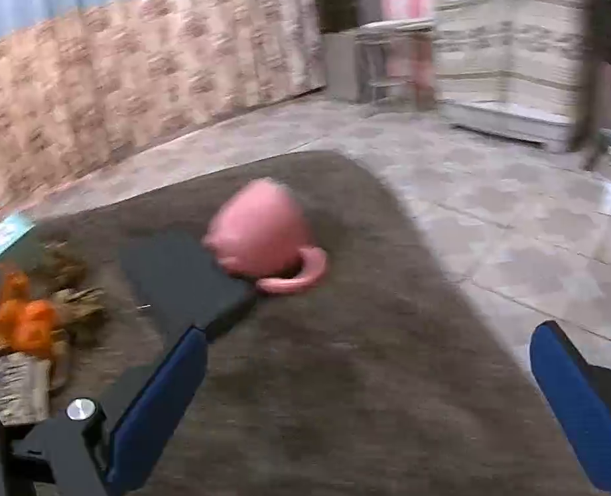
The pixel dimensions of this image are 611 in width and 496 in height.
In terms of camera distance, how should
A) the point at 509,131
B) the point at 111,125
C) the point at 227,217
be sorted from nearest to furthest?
the point at 227,217
the point at 509,131
the point at 111,125

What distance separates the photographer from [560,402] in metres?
0.08

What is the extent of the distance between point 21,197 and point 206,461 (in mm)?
2431

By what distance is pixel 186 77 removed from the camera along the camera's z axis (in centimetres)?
239.5

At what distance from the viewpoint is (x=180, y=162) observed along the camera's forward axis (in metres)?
2.14

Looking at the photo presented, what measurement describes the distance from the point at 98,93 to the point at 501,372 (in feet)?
8.11

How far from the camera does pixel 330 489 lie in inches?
7.47

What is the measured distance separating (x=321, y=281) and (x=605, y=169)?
5.774 feet

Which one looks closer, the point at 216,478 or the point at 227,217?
the point at 216,478

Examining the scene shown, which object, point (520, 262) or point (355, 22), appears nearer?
point (520, 262)

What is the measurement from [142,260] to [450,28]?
193.2cm

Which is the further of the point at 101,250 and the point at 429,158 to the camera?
the point at 429,158

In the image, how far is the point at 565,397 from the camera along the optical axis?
80mm

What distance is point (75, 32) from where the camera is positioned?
180.5 centimetres

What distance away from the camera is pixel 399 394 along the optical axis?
23.7 cm

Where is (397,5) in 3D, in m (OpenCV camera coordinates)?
(0.580, -1.641, 2.375)

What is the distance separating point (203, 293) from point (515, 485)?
26.4 centimetres

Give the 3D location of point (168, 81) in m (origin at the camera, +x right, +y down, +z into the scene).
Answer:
(-0.898, -1.012, 2.332)

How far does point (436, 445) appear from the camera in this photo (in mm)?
200

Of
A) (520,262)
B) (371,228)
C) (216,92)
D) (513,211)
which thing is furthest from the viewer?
(216,92)

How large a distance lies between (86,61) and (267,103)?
1334mm

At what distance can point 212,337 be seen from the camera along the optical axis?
0.986 ft

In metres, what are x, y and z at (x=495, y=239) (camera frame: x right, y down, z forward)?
(0.591, -0.020, 1.181)
